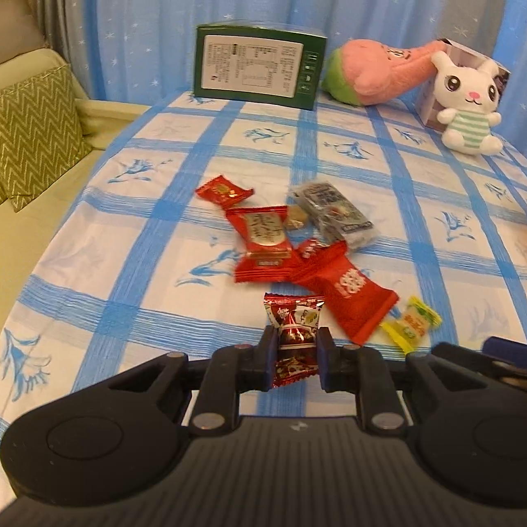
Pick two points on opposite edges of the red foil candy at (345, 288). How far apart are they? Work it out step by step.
Real span ≈ 7.1 cm
Opposite edges: (309, 252), (379, 322)
Span in the image = √((379 - 309)² + (322 - 252)²) = 99 px
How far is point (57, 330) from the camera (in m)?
0.16
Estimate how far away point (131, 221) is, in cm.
24.0
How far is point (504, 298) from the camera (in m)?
0.26
